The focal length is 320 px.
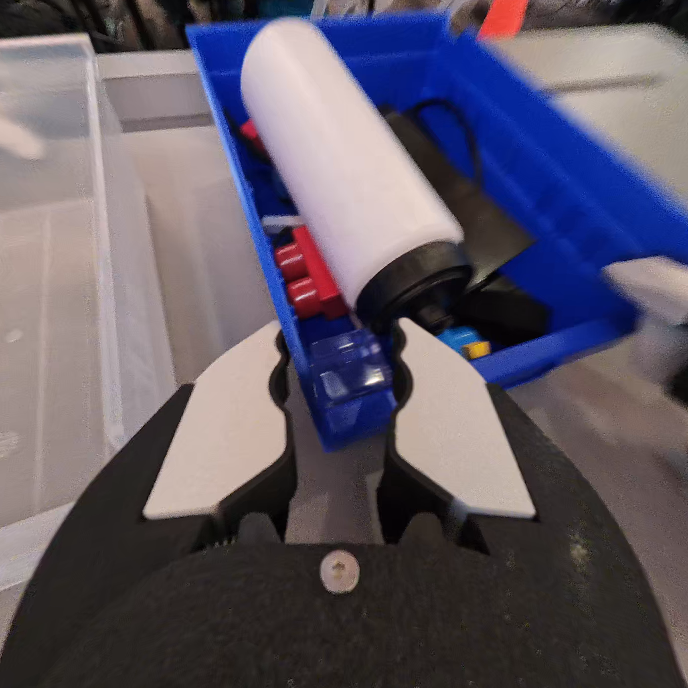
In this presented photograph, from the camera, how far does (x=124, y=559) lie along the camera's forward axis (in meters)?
0.054

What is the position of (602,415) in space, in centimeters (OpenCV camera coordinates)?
(17.6, 4.8, 21.8)

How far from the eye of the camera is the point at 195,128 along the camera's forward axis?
34.9 cm

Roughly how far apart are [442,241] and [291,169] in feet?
0.333

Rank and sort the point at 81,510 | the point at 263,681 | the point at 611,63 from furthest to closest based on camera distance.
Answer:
1. the point at 611,63
2. the point at 81,510
3. the point at 263,681

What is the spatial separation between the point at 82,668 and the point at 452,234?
7.01 inches

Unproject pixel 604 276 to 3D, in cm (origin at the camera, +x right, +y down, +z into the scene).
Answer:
(16.3, -4.2, 20.1)

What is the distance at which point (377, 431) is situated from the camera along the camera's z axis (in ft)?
0.519

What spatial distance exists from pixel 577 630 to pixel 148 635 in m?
0.057

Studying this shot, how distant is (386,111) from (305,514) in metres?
0.313

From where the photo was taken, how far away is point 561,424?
21.3 cm

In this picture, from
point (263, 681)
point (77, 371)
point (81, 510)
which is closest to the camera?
point (263, 681)

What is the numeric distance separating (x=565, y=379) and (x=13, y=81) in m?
0.425

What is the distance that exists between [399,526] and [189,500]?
0.147 metres

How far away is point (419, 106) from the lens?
30.1 centimetres

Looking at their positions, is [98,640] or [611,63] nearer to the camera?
[98,640]

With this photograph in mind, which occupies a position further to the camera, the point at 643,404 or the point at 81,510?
the point at 643,404

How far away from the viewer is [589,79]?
0.461 m

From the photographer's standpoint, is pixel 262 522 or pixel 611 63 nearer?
pixel 262 522

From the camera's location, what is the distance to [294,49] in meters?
0.198

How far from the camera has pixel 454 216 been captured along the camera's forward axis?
0.746ft

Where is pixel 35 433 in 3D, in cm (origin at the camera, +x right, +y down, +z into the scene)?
(-17.9, 5.2, 18.9)

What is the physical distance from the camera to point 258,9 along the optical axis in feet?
5.077
